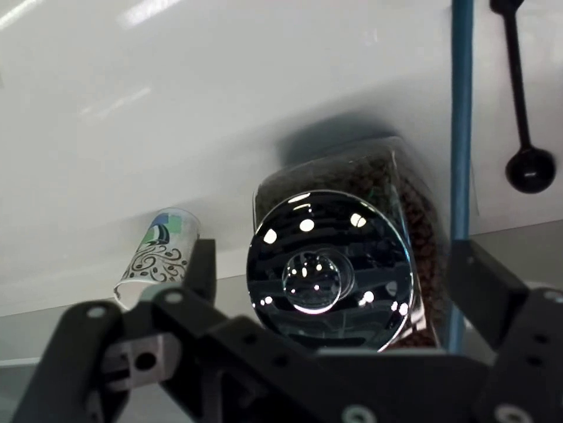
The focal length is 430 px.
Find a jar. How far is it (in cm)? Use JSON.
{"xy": [348, 250], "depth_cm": 29.8}
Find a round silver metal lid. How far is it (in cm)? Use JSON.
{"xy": [328, 266], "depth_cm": 29.5}
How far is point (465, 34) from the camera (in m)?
0.184
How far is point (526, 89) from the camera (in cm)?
34.2
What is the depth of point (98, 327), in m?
0.101
